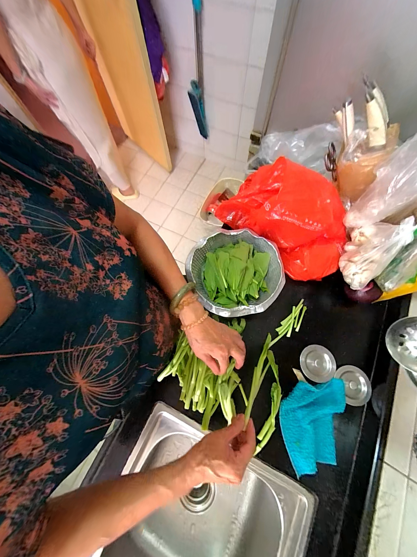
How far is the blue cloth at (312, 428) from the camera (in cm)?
46.3
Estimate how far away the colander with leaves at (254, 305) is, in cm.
51.6
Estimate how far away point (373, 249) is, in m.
0.395
